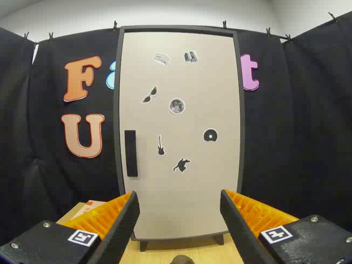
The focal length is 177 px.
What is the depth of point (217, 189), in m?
0.481
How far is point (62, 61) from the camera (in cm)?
93.8
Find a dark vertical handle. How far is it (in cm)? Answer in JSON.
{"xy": [130, 153], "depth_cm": 44.6}
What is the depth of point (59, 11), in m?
0.992
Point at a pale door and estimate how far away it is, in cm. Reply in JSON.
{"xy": [199, 188], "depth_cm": 47.5}
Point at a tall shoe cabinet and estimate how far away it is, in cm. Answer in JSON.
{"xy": [180, 134], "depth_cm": 46.5}
